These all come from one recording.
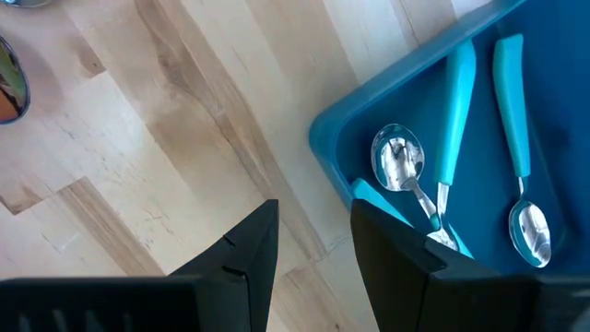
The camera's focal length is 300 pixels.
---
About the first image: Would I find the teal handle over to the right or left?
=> Right
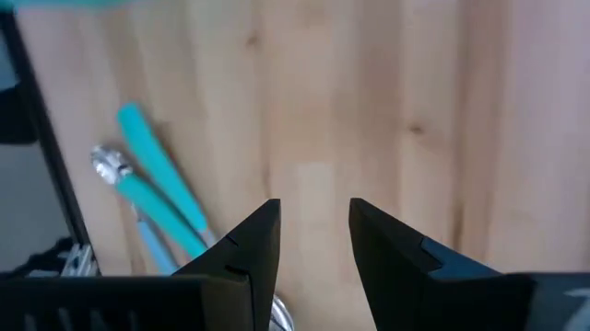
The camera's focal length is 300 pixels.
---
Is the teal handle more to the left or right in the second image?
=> Left
